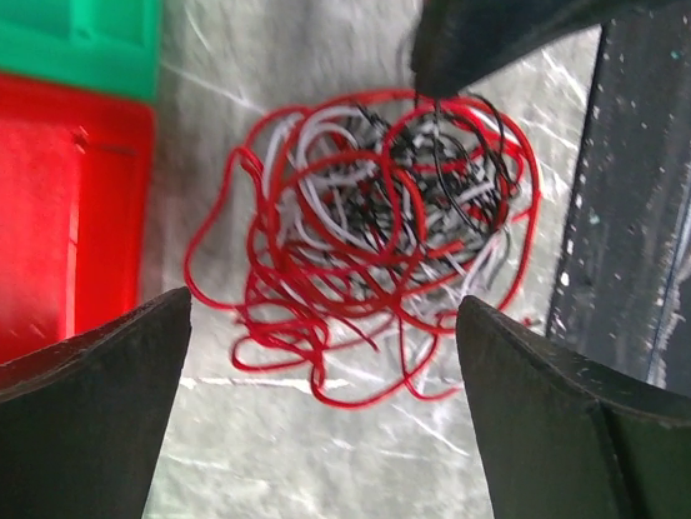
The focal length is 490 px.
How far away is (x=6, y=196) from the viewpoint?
0.596 feet

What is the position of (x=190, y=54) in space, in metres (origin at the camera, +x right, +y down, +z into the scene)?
(-0.060, -0.079, 0.186)

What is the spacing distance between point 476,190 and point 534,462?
0.119m

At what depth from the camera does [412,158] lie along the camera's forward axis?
0.589ft

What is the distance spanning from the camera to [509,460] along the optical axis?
10.3 centimetres

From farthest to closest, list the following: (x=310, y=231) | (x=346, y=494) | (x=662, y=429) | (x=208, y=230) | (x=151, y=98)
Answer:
(x=346, y=494) > (x=208, y=230) > (x=310, y=231) > (x=151, y=98) > (x=662, y=429)

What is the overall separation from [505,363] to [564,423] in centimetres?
2.7

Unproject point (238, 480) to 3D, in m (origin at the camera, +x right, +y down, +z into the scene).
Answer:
(-0.050, 0.104, 0.230)

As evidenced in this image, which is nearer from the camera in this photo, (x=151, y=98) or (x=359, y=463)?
(x=151, y=98)

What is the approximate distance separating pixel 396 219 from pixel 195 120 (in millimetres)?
89

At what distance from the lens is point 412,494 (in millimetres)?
252

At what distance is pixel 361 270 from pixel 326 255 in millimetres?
14

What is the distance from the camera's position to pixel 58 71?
0.129m

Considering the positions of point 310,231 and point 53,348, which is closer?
point 53,348

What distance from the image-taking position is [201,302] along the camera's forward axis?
0.207m

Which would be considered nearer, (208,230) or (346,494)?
(208,230)

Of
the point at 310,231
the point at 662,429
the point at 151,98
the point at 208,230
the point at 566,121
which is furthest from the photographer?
the point at 566,121

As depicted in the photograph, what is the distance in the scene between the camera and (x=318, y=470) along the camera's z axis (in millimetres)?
238

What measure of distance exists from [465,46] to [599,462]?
74mm

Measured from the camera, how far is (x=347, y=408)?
0.766 ft

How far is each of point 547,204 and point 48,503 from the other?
0.720ft

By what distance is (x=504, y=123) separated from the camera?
203mm

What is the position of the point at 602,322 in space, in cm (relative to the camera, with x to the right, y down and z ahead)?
(13.2, 3.2, 25.1)
